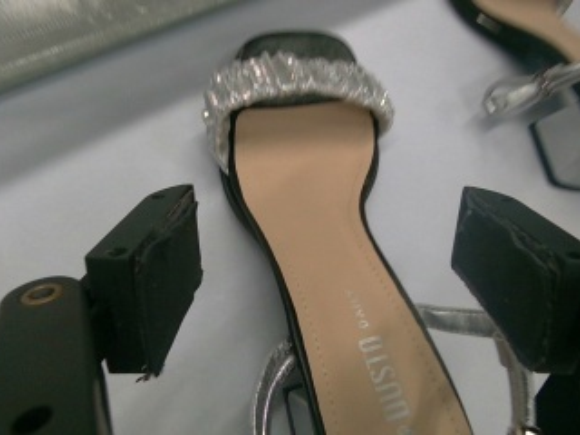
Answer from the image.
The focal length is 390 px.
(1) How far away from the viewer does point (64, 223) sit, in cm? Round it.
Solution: 18 centimeters
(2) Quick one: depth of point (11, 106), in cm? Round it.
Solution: 19 centimeters
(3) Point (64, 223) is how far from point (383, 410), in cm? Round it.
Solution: 15 centimeters
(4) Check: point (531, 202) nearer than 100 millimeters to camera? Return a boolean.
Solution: False
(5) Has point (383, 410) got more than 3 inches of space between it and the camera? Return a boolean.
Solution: True
